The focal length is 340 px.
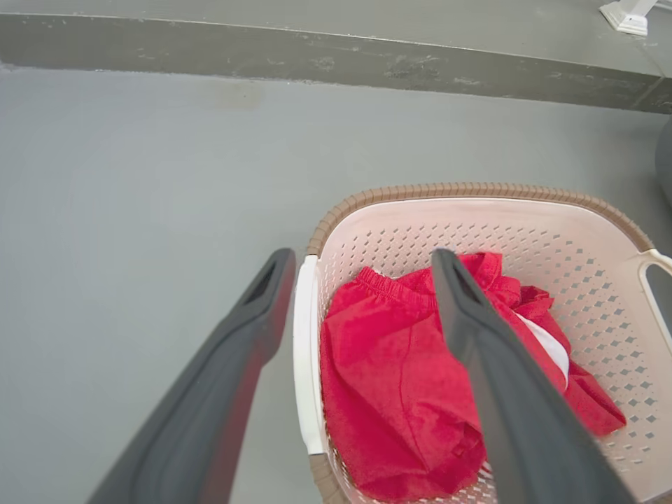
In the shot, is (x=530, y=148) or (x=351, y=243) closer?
(x=351, y=243)

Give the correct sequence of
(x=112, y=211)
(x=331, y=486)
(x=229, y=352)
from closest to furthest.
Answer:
(x=229, y=352) < (x=331, y=486) < (x=112, y=211)

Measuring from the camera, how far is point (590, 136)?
513mm

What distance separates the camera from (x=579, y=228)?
28.7 centimetres

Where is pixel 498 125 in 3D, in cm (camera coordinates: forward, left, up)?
(49.8, -24.5, 19.1)

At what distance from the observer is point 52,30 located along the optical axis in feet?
1.327

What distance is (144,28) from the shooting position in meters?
0.412

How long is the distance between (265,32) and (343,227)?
33.0 cm

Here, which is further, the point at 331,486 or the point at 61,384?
the point at 61,384

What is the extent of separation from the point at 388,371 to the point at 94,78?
1.712 ft

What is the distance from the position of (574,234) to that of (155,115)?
0.491m

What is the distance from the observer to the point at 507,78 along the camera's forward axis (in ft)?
1.625

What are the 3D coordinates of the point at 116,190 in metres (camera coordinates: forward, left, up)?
(0.383, 0.243, 0.069)

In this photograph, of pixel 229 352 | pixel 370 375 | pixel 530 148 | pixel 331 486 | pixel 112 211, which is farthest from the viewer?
pixel 530 148

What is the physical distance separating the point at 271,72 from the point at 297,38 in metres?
0.062

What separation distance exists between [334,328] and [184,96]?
37.7cm

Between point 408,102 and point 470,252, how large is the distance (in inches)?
10.80

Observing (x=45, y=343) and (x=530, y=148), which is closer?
(x=45, y=343)

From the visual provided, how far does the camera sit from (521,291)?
347mm

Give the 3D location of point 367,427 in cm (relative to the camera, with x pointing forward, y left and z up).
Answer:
(24.1, -2.2, -12.3)

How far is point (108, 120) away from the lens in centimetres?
42.3

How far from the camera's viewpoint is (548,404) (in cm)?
5.5

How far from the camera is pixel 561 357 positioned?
0.285 m
